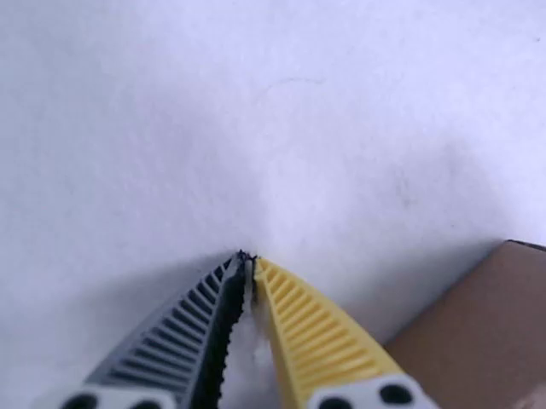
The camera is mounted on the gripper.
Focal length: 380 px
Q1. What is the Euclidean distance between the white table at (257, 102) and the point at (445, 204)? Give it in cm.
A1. Best guess: 8.0 centimeters.

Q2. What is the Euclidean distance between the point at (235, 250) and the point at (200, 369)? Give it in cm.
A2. Best guess: 5.7 centimeters.

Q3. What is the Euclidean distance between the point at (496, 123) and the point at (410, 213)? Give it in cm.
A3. Best guess: 4.6 centimeters.

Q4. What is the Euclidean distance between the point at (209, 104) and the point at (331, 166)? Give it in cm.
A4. Best guess: 4.8 centimeters.

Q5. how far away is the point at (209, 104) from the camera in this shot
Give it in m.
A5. Somewhere near 0.130 meters.

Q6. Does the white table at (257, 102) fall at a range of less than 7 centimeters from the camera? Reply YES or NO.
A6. NO

